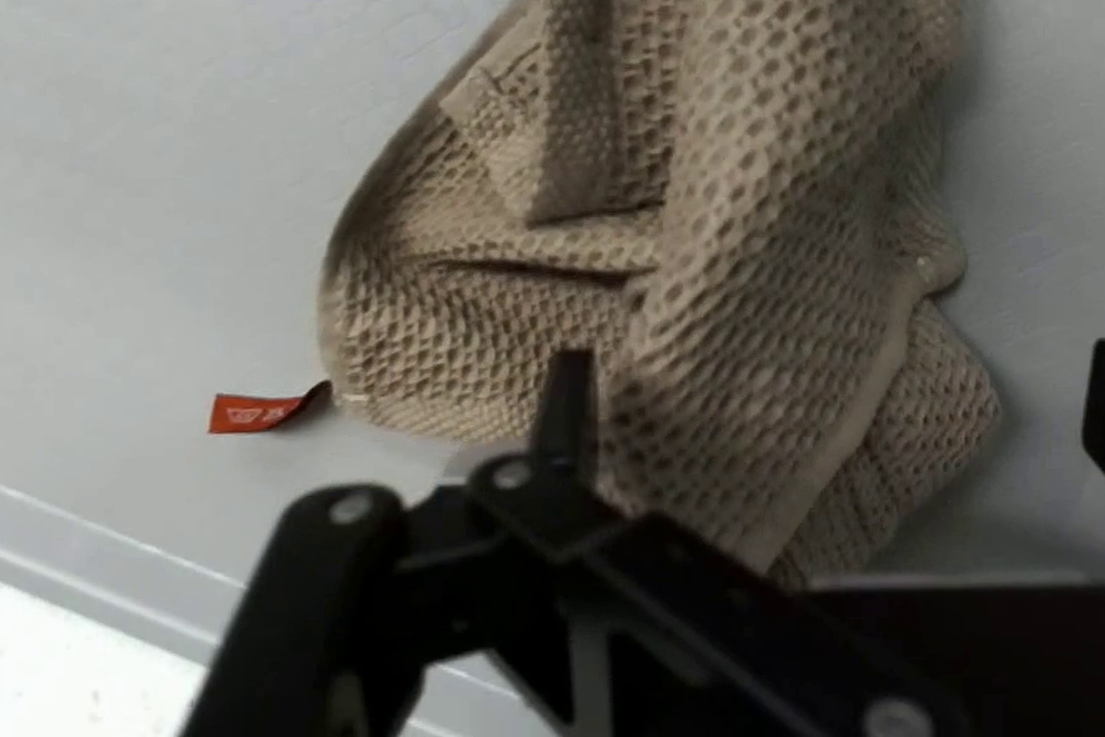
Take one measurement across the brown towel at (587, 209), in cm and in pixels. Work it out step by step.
Actual span ≈ 15.4 cm
Endpoints: (346, 209), (943, 209)
Span in pixels = 943 - 346 = 597 px
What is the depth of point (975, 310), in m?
0.242
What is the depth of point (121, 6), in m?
0.263
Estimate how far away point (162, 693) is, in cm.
30.9
